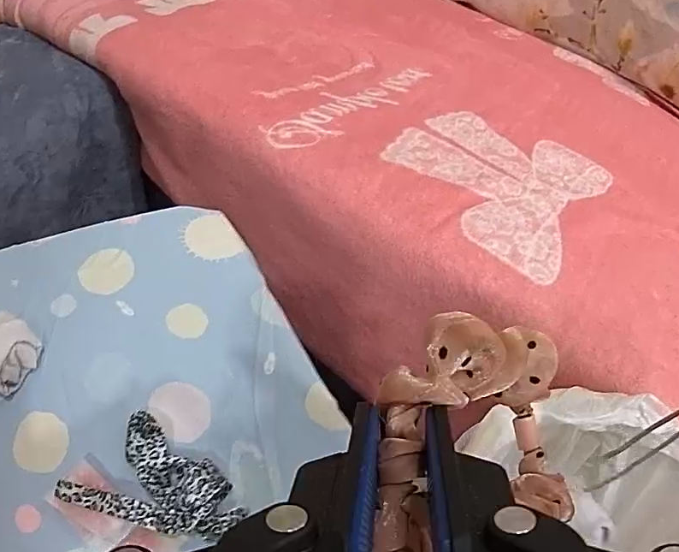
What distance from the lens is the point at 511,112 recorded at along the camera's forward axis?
2.141ft

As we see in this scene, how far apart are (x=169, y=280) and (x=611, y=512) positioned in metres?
0.46

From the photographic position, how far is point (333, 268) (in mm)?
516

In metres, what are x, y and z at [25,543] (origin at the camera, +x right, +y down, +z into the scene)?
(-0.205, 0.166, 0.259)

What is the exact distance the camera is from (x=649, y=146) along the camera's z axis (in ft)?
2.23

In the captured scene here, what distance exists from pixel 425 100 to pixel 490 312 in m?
0.32

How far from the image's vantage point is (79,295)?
398 mm

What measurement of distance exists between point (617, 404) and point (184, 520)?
0.34 meters

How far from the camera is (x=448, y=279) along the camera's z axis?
0.45 meters

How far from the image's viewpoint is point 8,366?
0.31m

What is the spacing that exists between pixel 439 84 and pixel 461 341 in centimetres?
61.4

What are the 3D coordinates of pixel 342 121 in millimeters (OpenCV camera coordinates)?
(1, -167, 553)

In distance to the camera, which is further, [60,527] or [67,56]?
[67,56]

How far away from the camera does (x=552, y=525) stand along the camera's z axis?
0.229 ft

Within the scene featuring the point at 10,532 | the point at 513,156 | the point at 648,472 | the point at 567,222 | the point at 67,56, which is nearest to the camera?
the point at 10,532

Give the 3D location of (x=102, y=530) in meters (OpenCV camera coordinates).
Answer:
(-0.150, 0.153, 0.273)

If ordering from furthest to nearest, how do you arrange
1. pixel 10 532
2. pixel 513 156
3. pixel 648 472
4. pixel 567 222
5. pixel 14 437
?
pixel 513 156
pixel 567 222
pixel 648 472
pixel 14 437
pixel 10 532

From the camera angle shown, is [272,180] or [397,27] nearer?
[272,180]

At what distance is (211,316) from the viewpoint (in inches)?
16.19

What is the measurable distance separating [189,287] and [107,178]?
397mm

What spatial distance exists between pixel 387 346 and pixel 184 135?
332 millimetres

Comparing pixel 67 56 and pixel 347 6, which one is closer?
pixel 67 56

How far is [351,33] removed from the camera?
2.389ft
